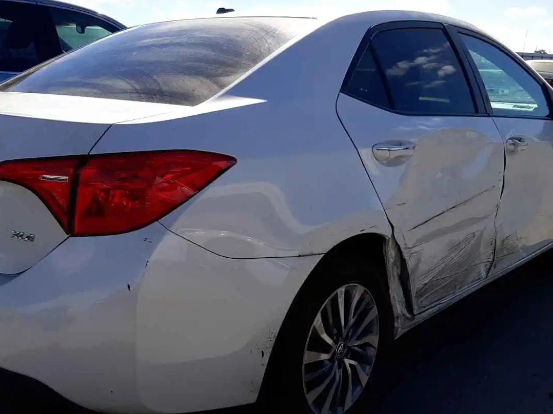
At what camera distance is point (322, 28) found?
9.20ft

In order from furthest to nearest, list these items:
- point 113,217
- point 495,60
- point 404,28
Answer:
point 495,60
point 404,28
point 113,217

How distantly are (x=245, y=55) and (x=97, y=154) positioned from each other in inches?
34.2

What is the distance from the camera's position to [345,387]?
110 inches

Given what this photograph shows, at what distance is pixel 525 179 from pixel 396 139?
1382 millimetres

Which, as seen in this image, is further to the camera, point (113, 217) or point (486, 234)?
point (486, 234)

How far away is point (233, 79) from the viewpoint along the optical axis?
2.48 meters

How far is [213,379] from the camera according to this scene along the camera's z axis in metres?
2.21

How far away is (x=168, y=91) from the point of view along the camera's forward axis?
2461 millimetres

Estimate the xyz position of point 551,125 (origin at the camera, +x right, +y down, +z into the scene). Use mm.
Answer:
(1600, -473, 4245)

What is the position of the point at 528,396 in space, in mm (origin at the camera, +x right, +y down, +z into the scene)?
(1146, 865, 3271)

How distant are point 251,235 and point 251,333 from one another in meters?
0.32

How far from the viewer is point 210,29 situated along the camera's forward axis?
3.01 meters

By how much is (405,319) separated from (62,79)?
178 centimetres

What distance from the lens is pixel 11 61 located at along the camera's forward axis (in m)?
5.49

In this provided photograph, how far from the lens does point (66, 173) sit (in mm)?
2012

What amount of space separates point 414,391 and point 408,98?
1.32 meters

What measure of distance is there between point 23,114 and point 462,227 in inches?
80.5

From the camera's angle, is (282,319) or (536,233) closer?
(282,319)

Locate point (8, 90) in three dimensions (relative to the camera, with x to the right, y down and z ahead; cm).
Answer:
(-112, -49, 289)

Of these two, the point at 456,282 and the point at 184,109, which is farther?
the point at 456,282

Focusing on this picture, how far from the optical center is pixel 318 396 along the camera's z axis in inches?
105

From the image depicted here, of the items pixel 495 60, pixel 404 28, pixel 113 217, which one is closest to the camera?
pixel 113 217
